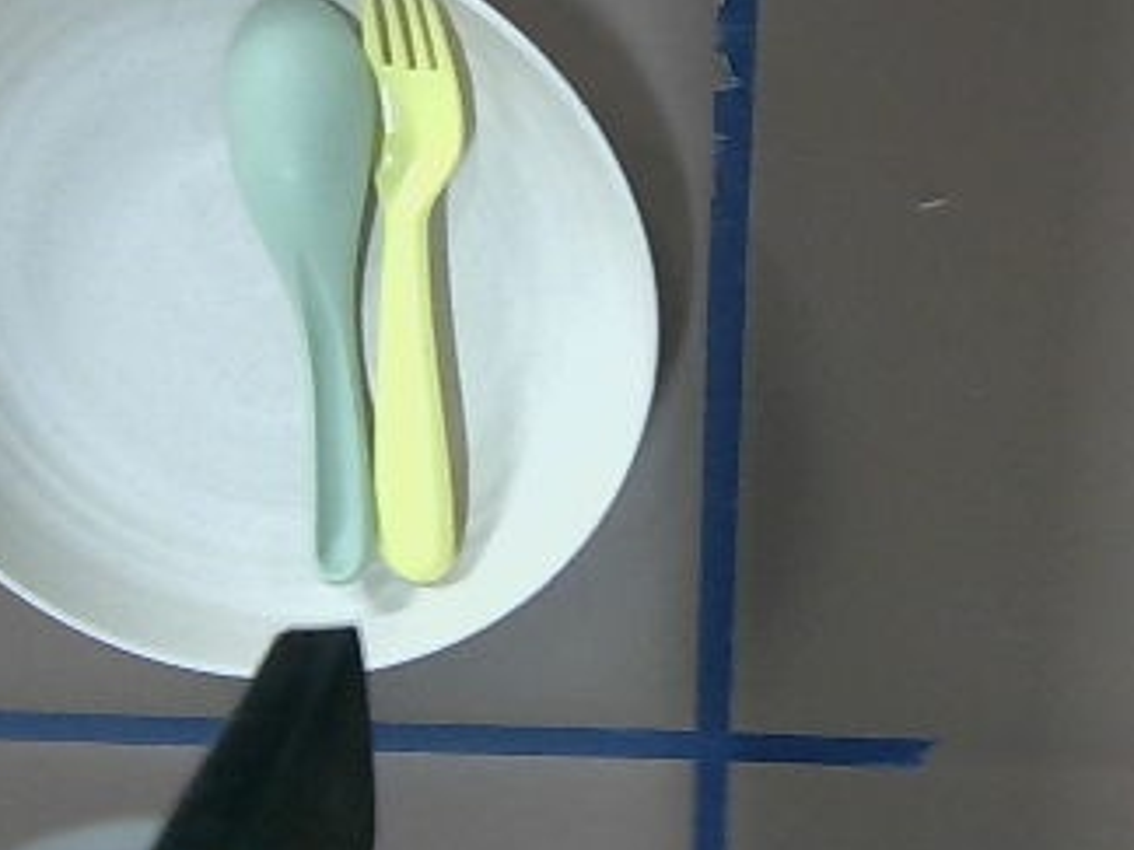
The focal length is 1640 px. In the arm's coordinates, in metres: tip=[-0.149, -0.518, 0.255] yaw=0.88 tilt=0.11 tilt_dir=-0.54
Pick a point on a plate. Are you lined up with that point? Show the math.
Plate: pixel (61, 309)
Where the gripper would land: (789, 99)
Error right in the image ≈ -0.188 m
Error up in the image ≈ -0.050 m
Image right, in the arm's axes = (cos(yaw), sin(yaw)) = (cos(0.88), sin(0.88)) = (0.637, 0.771)
Image up, in the arm's axes = (-sin(yaw), cos(yaw)) = (-0.771, 0.637)
Move = error right · image right + error up · image up = -0.188 · (0.637, 0.771) + (-0.050) · (-0.771, 0.637) = (-0.081, -0.177) m
Target = tip + move = (-0.149, -0.518) + (-0.081, -0.177) = (-0.230, -0.695) m
Distance to move = √((-0.081)² + (-0.177)²) = 0.195 m
Lined up (within 0.02 m)? 0.195 ≥ 0.02, so no
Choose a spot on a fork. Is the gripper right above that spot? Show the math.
Fork: pixel (411, 47)
Where the gripper would land: (789, 99)
Error right in the image ≈ -0.091 m
Error up in the image ≈ 0.017 m
Image right, in the arm's axes = (cos(yaw), sin(yaw)) = (cos(0.88), sin(0.88)) = (0.637, 0.771)
Image up, in the arm's axes = (-sin(yaw), cos(yaw)) = (-0.771, 0.637)
Move = error right · image right + error up · image up = -0.091 · (0.637, 0.771) + 0.017 · (-0.771, 0.637) = (-0.071, -0.059) m
Target = tip + move = (-0.149, -0.518) + (-0.071, -0.059) = (-0.220, -0.577) m
Distance to move = √((-0.071)² + (-0.059)²) = 0.092 m
Lined up (within 0.02 m)? 0.092 ≥ 0.02, so no
